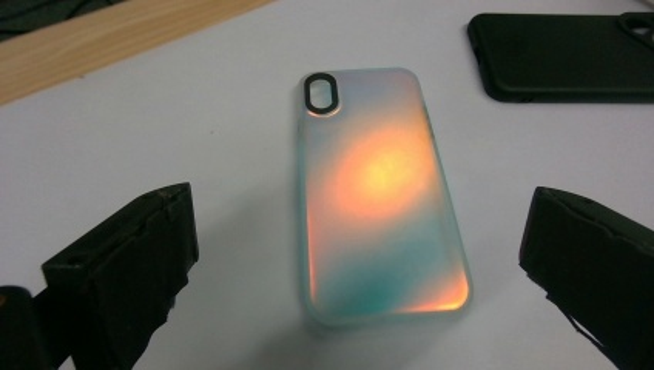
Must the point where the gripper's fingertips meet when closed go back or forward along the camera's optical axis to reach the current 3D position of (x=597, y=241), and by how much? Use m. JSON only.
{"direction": "back", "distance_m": 0.046}

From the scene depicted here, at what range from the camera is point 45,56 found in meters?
0.242

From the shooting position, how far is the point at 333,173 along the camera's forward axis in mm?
182

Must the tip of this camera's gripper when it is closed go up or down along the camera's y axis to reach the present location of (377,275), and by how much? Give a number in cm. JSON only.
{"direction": "down", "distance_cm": 3.5}

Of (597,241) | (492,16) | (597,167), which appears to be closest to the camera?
(597,241)

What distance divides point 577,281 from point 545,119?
0.164m

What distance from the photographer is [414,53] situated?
22.8 cm

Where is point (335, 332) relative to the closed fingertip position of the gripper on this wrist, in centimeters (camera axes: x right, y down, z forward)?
(-0.6, 5.6, 3.2)

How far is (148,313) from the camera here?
0.069 m

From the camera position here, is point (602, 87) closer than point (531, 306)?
No

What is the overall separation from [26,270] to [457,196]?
213 millimetres

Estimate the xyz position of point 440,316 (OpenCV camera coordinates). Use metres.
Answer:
(0.051, 0.059, 0.149)

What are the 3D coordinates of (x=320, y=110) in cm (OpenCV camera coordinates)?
(-0.4, -4.5, 20.0)

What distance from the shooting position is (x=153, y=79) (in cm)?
21.3

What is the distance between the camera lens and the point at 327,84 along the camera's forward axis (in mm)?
212

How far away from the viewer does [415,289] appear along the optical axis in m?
0.154

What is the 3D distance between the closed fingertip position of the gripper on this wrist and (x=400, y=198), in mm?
69

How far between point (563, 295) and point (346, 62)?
0.187 m

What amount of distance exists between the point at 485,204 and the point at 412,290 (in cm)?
6.2

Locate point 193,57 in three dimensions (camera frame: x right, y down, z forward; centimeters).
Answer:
(-8.9, -8.5, 22.3)

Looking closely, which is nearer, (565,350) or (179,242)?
(179,242)

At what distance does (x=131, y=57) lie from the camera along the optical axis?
0.727 feet

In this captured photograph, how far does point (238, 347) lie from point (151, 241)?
91 millimetres

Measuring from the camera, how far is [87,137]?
191 mm

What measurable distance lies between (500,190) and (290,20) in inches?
7.18

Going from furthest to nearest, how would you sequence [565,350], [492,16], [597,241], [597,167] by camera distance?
[492,16] > [597,167] > [565,350] > [597,241]

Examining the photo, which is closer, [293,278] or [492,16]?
[293,278]
